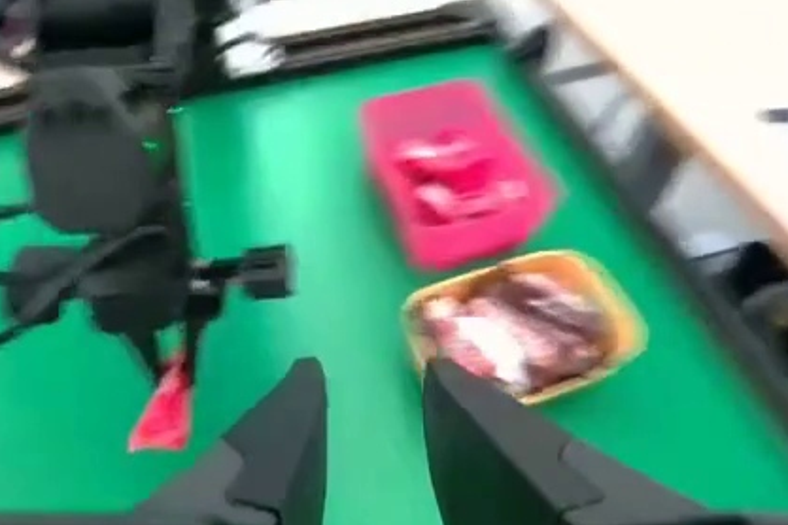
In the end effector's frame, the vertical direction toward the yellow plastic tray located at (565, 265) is down.
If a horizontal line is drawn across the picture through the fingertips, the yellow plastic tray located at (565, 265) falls above it.
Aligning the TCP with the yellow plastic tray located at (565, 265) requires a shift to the right.
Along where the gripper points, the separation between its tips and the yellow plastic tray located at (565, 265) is 374 mm.
